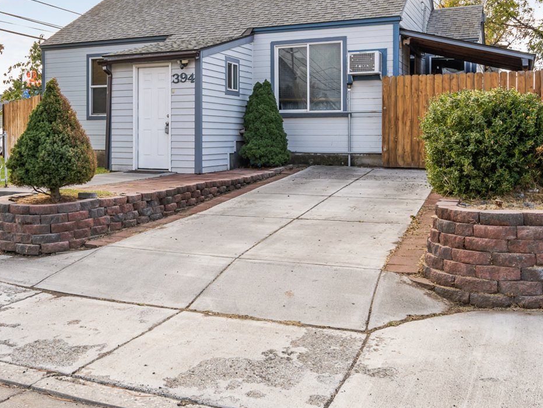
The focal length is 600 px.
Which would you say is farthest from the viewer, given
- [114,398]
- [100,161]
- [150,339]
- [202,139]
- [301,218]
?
[100,161]

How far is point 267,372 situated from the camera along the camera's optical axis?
13.7 feet

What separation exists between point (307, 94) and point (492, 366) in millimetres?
9863

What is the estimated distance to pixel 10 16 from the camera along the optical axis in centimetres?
2319

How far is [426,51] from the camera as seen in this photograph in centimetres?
1508

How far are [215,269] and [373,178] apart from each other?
5.85 m

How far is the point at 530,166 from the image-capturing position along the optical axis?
6277 mm

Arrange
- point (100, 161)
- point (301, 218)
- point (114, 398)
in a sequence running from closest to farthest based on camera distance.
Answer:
point (114, 398) → point (301, 218) → point (100, 161)

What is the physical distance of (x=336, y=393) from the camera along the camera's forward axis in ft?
12.8

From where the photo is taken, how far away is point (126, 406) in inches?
146

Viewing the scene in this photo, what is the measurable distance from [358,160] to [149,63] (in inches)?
194

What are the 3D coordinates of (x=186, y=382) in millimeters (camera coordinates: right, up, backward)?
(-566, -1131, -4015)

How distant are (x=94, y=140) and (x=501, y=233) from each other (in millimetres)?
11626

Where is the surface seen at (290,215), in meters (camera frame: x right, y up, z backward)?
(0.23, -0.13, -8.58)

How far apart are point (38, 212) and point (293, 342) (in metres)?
3.80

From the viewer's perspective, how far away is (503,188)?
237 inches

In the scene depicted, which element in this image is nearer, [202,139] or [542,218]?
[542,218]

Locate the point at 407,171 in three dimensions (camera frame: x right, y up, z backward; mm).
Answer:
(2624, 684, -12450)

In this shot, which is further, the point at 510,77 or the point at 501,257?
the point at 510,77

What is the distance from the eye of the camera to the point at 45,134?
23.2ft

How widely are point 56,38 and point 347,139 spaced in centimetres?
836

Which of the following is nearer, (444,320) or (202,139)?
(444,320)

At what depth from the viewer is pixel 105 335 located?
187 inches
